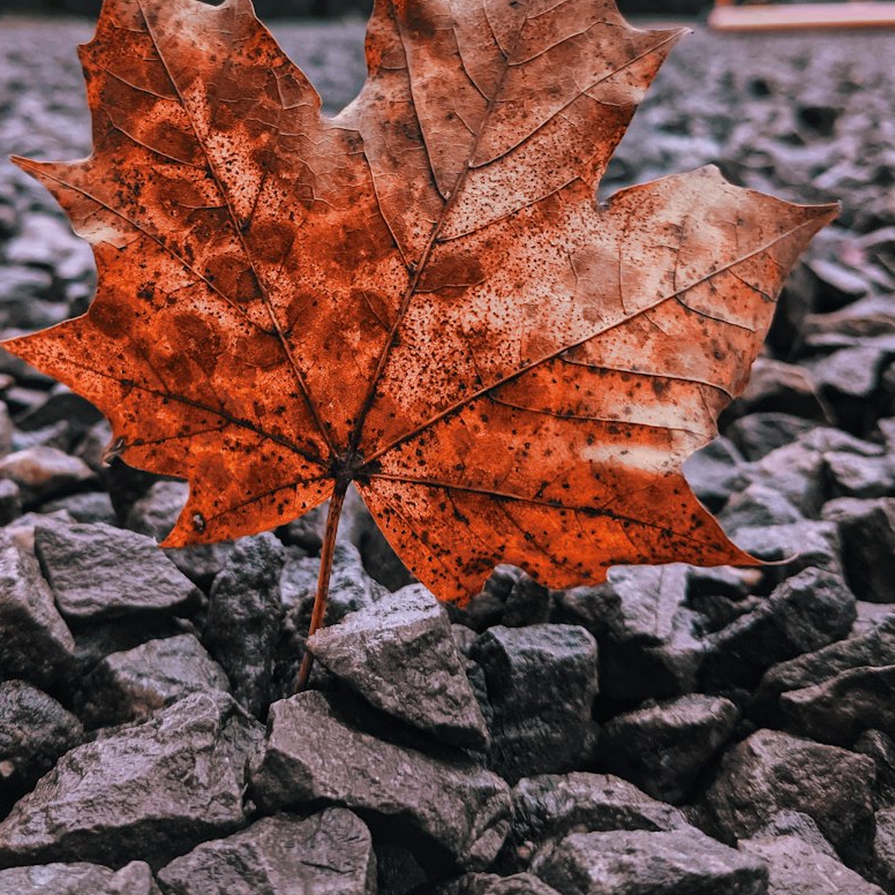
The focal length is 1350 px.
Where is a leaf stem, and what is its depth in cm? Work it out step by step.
Pixel: (322, 579)
Opposite edges: (298, 694), (341, 482)
Span in the image = sqrt((341 - 298)**2 + (694 - 482)**2) = 216 px
Real span ~ 3.4 cm
Distance from the camera = focal length * real span / span in the image = 1350 * 3.4 / 216 = 21.2 cm
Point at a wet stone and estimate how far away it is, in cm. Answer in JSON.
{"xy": [138, 789], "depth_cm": 20.0}
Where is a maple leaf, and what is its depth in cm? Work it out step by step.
Pixel: (415, 272)
Opposite edges: (22, 162), (742, 383)
Span in the image = sqrt((742 - 22)**2 + (383 - 162)**2) = 753 px
Real span ~ 11.4 cm
Distance from the camera = focal length * real span / span in the image = 1350 * 11.4 / 753 = 20.4 cm
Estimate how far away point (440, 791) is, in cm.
20.0
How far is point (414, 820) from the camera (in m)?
0.195
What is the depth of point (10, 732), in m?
0.216
